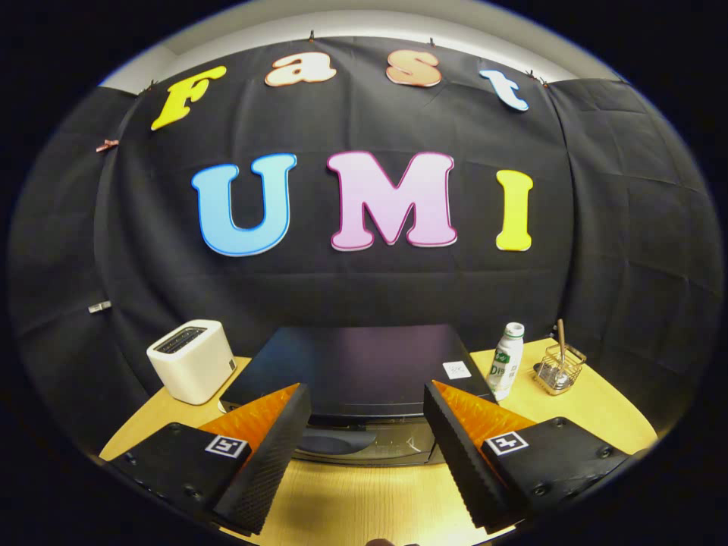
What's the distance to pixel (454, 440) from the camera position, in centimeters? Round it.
8 cm.
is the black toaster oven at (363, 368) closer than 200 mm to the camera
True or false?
False.
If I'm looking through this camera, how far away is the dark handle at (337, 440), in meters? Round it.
0.20 m.
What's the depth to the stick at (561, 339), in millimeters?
421 mm.
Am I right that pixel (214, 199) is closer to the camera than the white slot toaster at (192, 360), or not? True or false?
False.
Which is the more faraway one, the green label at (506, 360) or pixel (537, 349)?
Pixel (537, 349).
